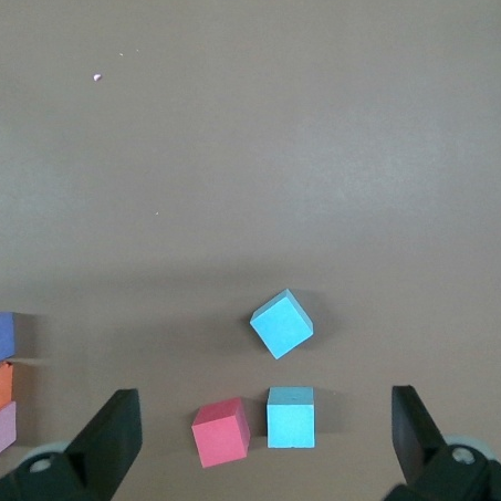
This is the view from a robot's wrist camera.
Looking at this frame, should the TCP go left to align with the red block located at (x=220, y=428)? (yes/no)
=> Yes
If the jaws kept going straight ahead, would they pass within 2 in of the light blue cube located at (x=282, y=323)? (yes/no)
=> No
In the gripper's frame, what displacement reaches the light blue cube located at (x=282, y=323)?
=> Left: 0.2 cm, down: 9.4 cm, forward: 37.6 cm
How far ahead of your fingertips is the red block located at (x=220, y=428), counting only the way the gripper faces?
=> 37.0 cm
